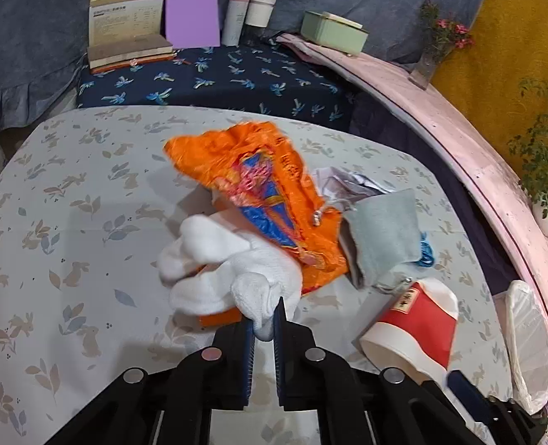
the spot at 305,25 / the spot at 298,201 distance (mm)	831
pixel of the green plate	Green plate not found
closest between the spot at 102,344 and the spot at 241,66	spot at 102,344
